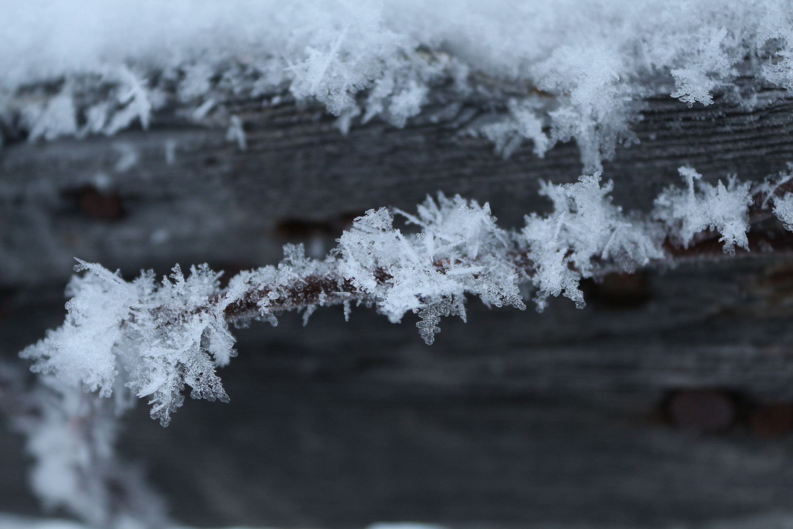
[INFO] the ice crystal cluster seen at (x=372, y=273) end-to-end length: 9.0 cm
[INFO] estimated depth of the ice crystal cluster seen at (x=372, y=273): 8.3 cm
